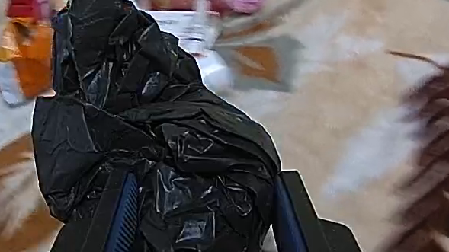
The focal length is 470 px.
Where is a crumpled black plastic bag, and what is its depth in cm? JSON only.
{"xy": [149, 130], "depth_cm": 12.8}
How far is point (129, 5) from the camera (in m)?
0.141
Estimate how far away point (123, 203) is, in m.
0.101
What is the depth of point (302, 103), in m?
0.282
